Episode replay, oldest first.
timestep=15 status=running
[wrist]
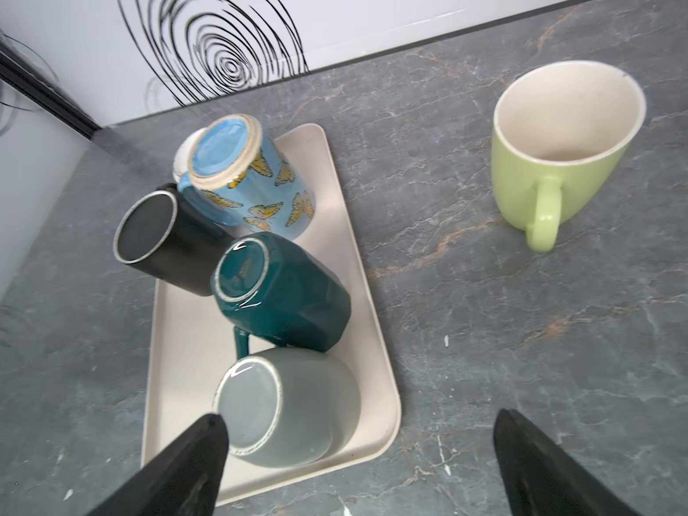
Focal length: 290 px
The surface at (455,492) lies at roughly 0.210 meters from the camera.
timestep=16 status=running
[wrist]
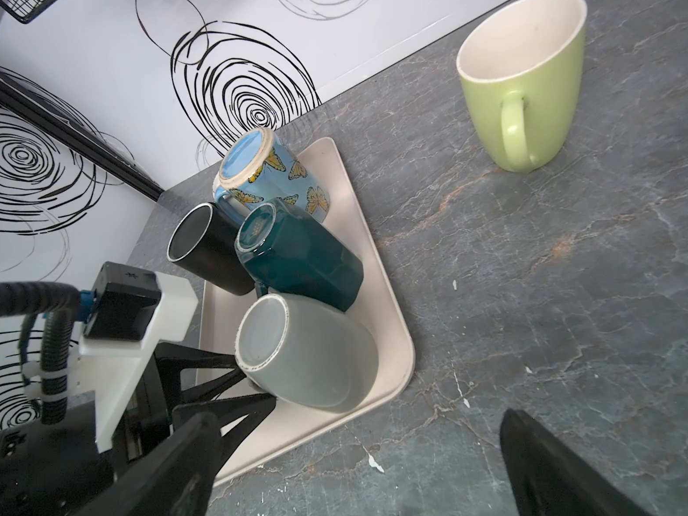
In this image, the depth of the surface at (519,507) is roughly 0.082 meters.
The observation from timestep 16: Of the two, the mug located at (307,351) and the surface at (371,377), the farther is the surface at (371,377).
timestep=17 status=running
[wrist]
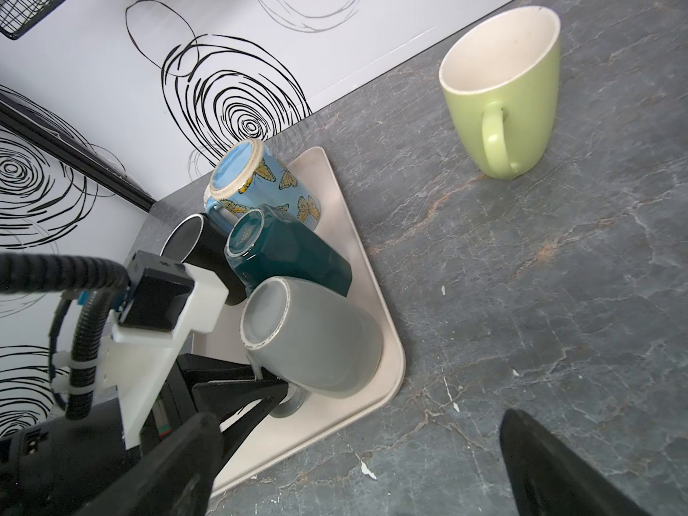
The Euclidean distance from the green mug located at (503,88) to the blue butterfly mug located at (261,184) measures 0.244 meters.
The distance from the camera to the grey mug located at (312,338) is 0.213 meters.
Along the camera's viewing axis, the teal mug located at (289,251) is 0.252 meters out.
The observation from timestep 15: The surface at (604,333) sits 0.211 meters from the camera.
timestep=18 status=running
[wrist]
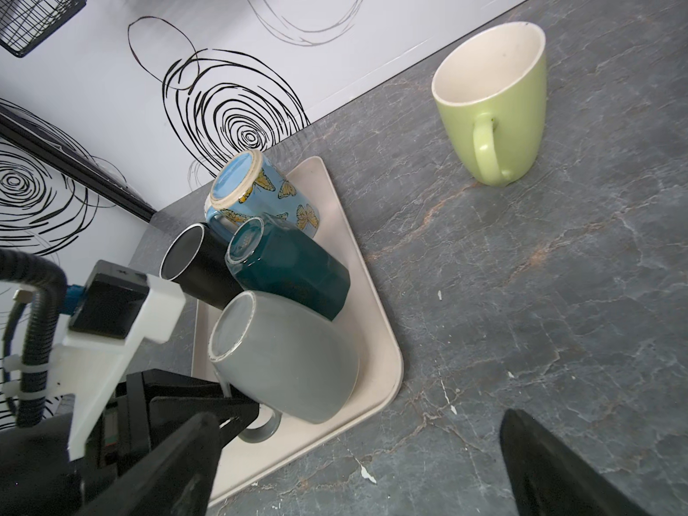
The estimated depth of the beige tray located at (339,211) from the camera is 0.397 meters.
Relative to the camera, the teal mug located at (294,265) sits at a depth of 0.265 meters.
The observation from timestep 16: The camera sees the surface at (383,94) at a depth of 0.456 meters.
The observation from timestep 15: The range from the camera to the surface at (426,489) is 0.217 meters.
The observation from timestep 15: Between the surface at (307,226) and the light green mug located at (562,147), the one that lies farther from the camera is the surface at (307,226).
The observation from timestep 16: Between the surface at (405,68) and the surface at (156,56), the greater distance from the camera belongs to the surface at (156,56).
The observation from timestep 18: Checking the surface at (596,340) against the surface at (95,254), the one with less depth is the surface at (596,340).
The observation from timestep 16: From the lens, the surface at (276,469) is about 0.272 meters away.
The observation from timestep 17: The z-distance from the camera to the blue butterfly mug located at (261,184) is 0.331 meters.
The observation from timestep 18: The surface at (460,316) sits 0.246 meters from the camera.
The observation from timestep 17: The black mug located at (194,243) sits 0.349 meters from the camera.
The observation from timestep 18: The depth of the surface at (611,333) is 0.185 meters.
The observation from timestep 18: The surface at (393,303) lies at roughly 0.289 meters from the camera.
